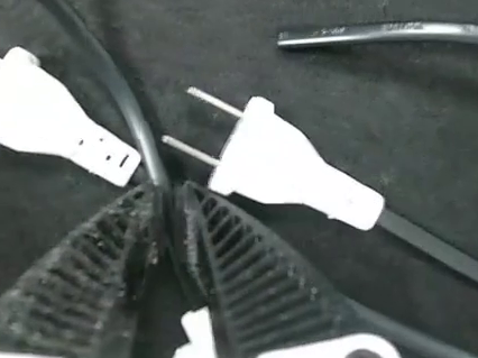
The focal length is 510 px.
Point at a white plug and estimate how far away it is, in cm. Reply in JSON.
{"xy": [26, 111], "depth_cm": 11.8}
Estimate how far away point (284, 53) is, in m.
0.126
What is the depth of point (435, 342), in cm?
12.3
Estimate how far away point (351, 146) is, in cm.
12.5
